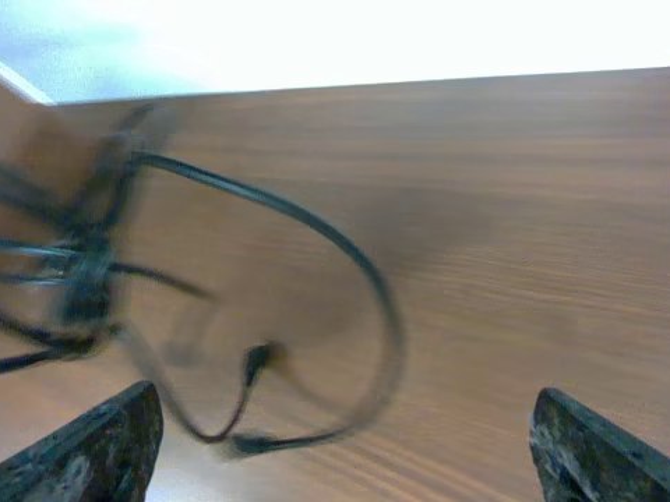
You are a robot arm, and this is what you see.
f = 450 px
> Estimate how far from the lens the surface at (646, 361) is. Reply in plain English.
From the viewpoint of this photo, the surface at (646, 361) is 0.310 meters away.
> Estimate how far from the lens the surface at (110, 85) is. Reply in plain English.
From the viewpoint of this photo, the surface at (110, 85) is 0.784 meters away.
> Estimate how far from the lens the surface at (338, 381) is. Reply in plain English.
From the viewpoint of this photo, the surface at (338, 381) is 0.404 meters away.
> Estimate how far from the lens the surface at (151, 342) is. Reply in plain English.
From the viewpoint of this photo, the surface at (151, 342) is 0.522 meters away.
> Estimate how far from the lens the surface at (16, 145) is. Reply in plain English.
From the viewpoint of this photo, the surface at (16, 145) is 0.922 meters away.
